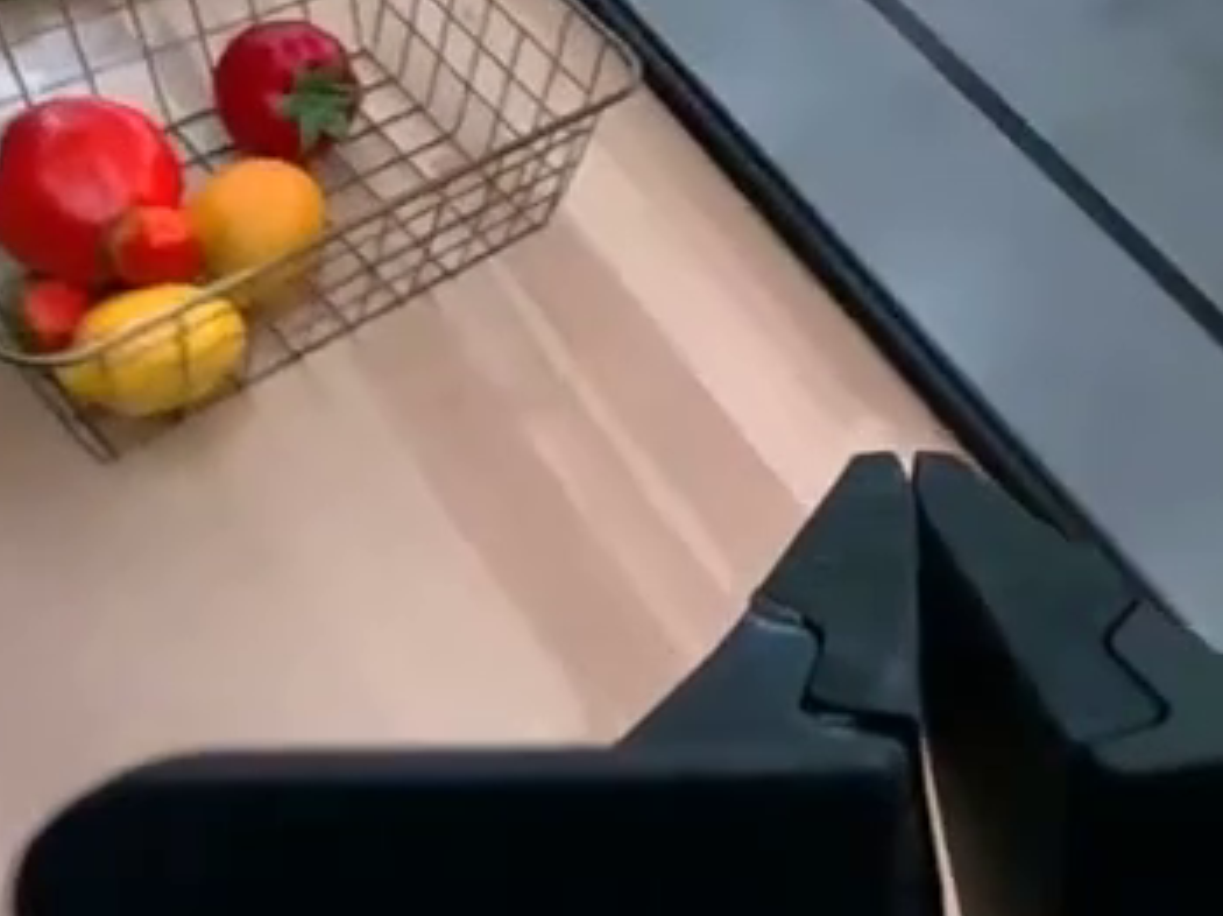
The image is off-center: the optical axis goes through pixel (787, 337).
Input: I need the 3D location of the yellow lemon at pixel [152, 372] in the camera's coordinate frame (x right, y down, z forward). What is it in m?
Output: (-0.258, 0.015, 0.462)
